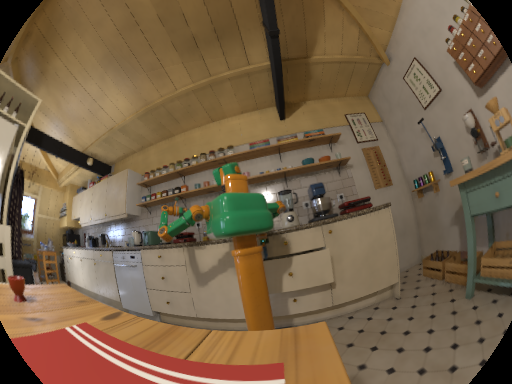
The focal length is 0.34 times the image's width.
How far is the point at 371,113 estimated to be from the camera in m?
1.979

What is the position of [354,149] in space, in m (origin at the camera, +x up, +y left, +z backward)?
(0.544, -1.261, -1.919)

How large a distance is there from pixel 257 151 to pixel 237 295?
1.500m

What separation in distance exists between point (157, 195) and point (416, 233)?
349.8 cm

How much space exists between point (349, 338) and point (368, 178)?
1.739 meters

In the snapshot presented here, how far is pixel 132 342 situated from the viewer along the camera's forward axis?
0.114m

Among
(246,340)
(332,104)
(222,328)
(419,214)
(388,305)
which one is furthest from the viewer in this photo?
(332,104)

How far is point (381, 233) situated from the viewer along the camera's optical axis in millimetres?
1142

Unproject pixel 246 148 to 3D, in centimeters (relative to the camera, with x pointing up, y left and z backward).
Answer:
(55.9, 12.2, -217.1)

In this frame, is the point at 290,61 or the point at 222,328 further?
the point at 290,61

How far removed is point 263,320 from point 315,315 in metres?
0.824

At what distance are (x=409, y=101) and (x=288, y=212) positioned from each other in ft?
6.438

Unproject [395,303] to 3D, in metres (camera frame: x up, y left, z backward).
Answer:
(-0.967, -1.209, -0.921)

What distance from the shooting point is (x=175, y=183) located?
88.50 inches

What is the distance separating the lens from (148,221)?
2.190 metres

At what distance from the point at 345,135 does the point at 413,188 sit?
1.176m

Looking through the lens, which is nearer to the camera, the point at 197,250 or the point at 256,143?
the point at 197,250

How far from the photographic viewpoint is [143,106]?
171.0 cm

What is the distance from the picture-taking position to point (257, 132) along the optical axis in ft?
7.198

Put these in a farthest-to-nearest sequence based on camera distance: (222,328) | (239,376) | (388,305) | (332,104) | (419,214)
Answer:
(332,104)
(419,214)
(222,328)
(388,305)
(239,376)

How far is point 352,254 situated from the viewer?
1157 millimetres

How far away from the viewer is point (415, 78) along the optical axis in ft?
3.190

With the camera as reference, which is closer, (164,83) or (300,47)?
(300,47)
